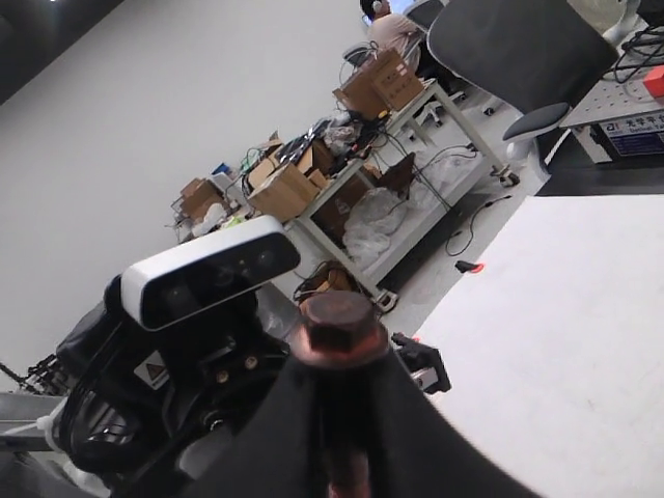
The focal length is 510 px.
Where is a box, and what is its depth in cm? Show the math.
Position in the image: (286, 192)
Endpoints: (267, 179), (300, 211)
Apparent size = sqrt((300 - 267)**2 + (211 - 179)**2) = 46 px
Physical size ~ 19.1 cm
Depth = focal length * physical size / apparent size = 510 * 19.1 / 46 = 211.8 cm
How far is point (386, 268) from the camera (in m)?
2.37
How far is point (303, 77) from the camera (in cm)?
334.0
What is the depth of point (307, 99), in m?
3.35
